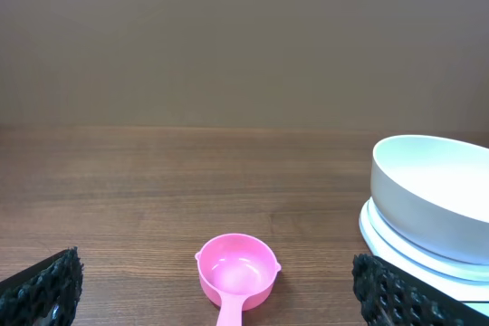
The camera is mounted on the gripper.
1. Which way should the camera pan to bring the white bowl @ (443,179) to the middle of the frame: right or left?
Right.
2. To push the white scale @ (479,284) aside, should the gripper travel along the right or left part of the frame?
Right.
